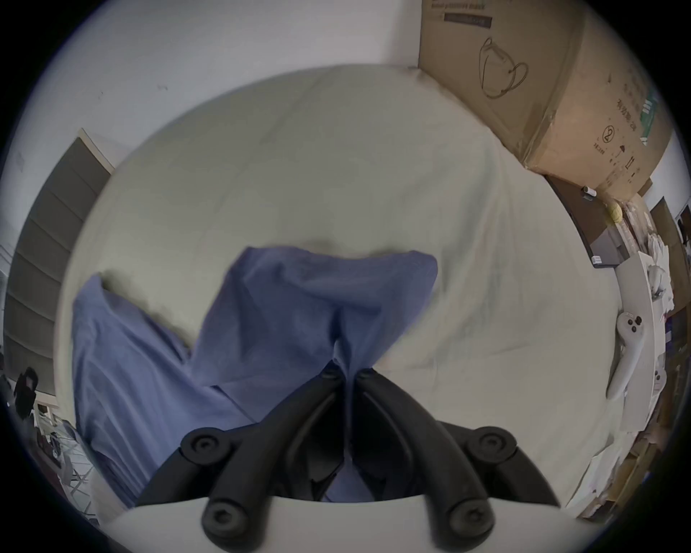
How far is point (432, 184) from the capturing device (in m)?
0.174

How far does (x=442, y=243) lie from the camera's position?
0.492 ft

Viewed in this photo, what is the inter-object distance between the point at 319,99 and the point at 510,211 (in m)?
0.352

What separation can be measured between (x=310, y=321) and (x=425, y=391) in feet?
0.294

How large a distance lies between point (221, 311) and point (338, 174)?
0.161 meters

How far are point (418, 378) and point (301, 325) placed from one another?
0.279 ft

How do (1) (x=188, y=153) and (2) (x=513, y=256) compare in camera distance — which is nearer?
(2) (x=513, y=256)

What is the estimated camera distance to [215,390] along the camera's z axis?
0.119m

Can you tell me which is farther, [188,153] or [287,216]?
[188,153]

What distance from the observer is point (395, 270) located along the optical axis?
13.9 cm

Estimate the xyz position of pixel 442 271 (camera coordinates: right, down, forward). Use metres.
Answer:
(0.072, -0.004, 0.141)

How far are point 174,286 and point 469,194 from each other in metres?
0.304

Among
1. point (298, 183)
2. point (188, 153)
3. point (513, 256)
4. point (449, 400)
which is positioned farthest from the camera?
point (188, 153)

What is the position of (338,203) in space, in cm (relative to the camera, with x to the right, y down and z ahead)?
(-0.6, -6.3, 17.0)

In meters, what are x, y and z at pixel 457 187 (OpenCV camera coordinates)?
(0.112, -0.089, 0.172)

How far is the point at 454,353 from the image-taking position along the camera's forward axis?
0.393ft

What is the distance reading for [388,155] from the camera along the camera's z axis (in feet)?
0.633

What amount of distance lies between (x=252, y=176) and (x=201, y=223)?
7.5 cm

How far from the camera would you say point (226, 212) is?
7.01 inches

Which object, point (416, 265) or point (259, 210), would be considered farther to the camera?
point (259, 210)

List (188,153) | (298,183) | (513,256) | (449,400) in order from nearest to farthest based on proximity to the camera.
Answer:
(449,400)
(513,256)
(298,183)
(188,153)

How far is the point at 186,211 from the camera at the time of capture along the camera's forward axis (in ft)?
0.618

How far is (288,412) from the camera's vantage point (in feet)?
0.203
